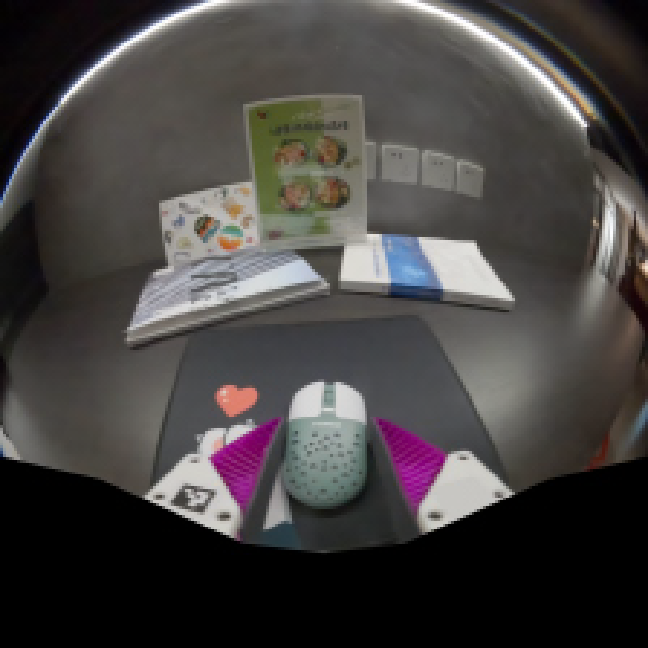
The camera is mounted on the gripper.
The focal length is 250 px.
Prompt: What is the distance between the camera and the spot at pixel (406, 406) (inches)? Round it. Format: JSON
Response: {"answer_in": 8}

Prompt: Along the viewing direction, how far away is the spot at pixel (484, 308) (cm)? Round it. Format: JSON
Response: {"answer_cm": 35}

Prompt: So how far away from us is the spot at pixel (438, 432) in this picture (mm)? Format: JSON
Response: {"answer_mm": 186}

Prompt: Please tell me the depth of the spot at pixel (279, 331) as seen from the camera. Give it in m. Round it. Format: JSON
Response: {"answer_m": 0.30}

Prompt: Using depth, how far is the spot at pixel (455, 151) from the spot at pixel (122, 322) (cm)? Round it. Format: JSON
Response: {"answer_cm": 77}

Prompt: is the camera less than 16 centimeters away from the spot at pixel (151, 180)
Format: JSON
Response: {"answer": false}

